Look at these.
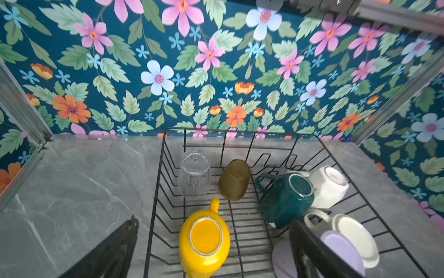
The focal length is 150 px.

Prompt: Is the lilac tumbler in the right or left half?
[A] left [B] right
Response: [B] right

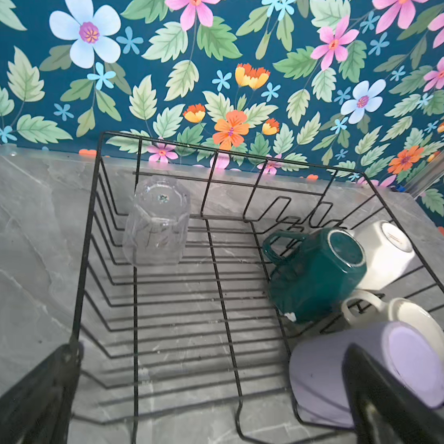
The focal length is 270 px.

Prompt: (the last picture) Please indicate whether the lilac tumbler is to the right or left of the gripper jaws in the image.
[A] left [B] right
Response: [B] right

